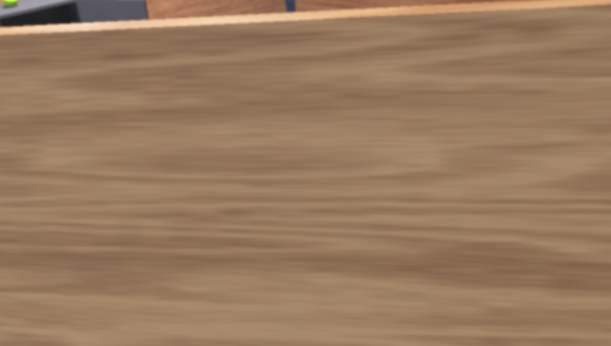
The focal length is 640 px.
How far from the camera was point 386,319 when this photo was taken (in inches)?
23.15

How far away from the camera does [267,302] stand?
1.940 feet

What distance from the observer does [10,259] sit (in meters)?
0.596

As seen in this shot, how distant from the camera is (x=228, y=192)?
1.759 ft
